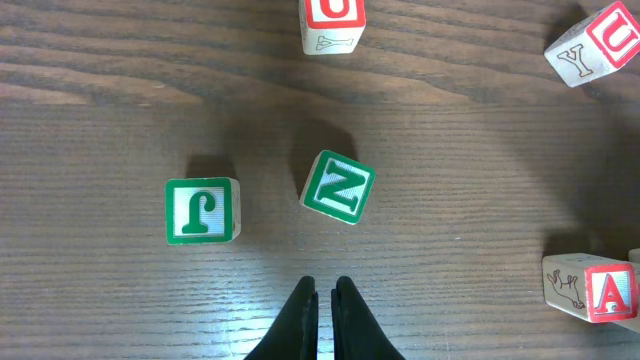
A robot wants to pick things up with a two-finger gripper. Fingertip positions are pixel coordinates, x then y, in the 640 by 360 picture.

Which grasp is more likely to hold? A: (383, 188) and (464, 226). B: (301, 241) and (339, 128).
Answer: B

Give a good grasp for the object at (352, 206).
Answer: [[287, 169], [375, 206]]

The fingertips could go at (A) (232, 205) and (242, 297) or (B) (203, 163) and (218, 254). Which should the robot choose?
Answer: B

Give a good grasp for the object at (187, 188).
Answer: [[160, 210], [261, 207]]

